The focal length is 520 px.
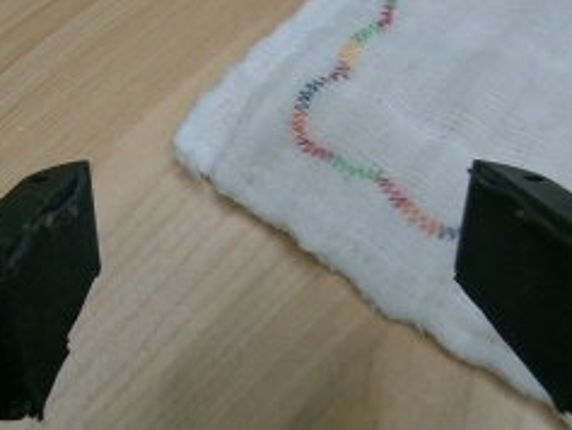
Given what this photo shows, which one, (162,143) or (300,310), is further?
(162,143)

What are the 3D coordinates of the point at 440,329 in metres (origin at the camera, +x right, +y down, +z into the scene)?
(0.038, 0.028, 0.132)

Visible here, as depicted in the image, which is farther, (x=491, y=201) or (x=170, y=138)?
(x=170, y=138)

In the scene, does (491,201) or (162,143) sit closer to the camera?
(491,201)

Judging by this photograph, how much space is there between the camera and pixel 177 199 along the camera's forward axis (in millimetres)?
148

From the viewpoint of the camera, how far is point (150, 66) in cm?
17.2

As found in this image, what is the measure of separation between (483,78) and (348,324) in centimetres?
9.5

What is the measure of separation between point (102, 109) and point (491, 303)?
126 millimetres

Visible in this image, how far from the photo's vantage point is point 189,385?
0.406 ft

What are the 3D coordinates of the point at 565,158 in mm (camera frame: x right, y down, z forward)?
(81, -17, 159)

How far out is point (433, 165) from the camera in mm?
156

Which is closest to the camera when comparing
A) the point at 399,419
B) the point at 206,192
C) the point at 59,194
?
the point at 59,194

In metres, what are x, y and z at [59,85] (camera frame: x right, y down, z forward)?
(-0.075, -0.043, 0.166)

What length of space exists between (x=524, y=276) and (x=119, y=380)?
9.1cm

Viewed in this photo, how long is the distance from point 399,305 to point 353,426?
32mm

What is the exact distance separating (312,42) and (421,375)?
0.368 ft

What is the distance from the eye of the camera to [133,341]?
12.8 centimetres

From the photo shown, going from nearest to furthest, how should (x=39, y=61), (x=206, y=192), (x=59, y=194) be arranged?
1. (x=59, y=194)
2. (x=206, y=192)
3. (x=39, y=61)

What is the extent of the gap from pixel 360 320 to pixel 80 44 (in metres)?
0.13

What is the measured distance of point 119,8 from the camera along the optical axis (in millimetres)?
185

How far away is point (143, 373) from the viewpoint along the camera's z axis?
0.408 feet

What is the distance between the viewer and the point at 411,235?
0.14m

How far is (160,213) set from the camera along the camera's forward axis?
14.5cm
